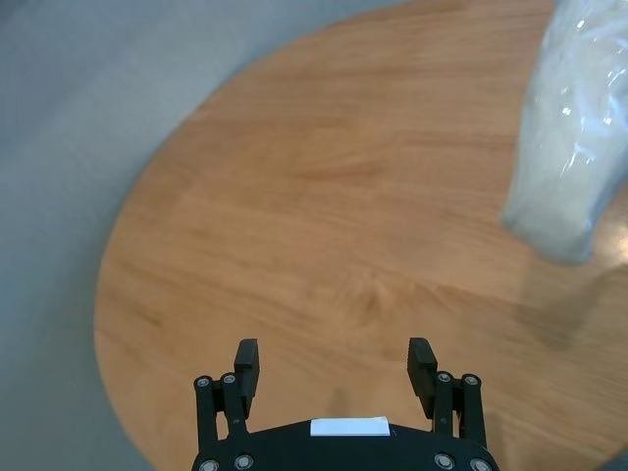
(1) Looking at this photo, what's the depth of pixel (237, 327)?
Solution: 33.4 cm, roughly.
(2) Is the bag at (569, 128) less than 6 cm out from the lens? (yes/no)
Solution: no
(3) what depth is pixel (155, 306) at
Solution: Close to 38.6 cm.
(4) Looking at this photo, what's the depth of pixel (19, 384)?
Solution: 55.9 cm or so.
(5) Using depth, how far is the bag at (569, 128) from pixel (497, 121)?
Solution: Approximately 24.0 cm.
(6) Camera-wise, pixel (497, 121) or pixel (117, 313), which is closer?
Solution: Pixel (497, 121) is nearer the lens.
(7) distance camera pixel (387, 451)
Solution: Estimated at 10.7 cm.
